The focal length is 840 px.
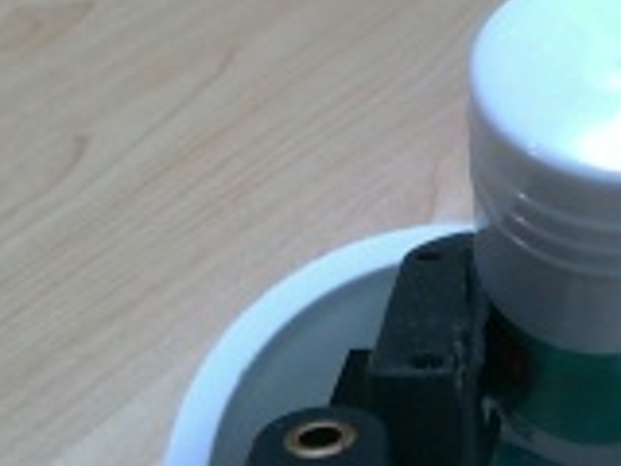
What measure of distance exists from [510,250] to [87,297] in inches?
7.94

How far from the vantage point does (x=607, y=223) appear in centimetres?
6.6

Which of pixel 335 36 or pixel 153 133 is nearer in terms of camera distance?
pixel 153 133

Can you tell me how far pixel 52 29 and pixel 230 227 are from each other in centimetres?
12.5

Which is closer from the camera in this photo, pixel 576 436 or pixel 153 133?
pixel 576 436

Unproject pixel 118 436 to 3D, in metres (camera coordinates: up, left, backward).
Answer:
(-0.052, 0.048, -0.229)

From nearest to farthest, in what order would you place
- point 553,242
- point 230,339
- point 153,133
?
point 553,242 → point 230,339 → point 153,133

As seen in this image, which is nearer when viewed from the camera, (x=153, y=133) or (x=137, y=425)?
(x=137, y=425)

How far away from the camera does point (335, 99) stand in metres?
0.31

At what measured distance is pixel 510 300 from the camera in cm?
8.1

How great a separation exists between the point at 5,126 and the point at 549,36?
10.49 inches

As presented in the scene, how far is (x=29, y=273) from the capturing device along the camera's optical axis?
267 millimetres

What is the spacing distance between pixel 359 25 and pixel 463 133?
0.07m

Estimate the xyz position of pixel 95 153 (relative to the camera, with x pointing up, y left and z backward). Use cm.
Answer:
(2.6, 6.8, -29.8)

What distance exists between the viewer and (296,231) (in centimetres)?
26.9

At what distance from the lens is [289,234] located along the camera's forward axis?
26.8 centimetres

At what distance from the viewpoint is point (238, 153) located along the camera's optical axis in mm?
293

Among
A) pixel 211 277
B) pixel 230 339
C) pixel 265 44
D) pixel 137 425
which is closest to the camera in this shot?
pixel 230 339

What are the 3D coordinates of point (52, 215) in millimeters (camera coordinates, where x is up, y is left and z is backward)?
(5, 77, -282)

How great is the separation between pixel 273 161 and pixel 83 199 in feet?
0.20

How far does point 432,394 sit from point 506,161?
0.069ft

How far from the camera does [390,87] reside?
1.015ft

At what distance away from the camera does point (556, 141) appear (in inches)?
2.57
